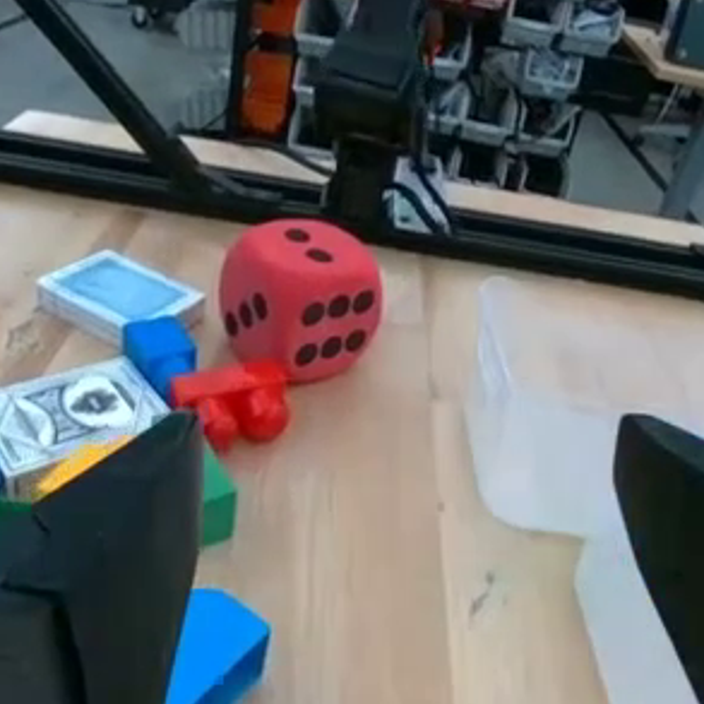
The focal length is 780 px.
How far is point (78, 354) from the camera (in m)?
0.482
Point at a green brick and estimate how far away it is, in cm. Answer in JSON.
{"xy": [219, 491], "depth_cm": 36.2}
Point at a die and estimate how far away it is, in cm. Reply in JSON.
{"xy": [299, 289], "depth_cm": 44.9}
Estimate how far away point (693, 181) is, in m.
2.571
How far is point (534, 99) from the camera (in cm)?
213.8
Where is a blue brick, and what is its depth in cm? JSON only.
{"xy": [159, 347], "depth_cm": 44.9}
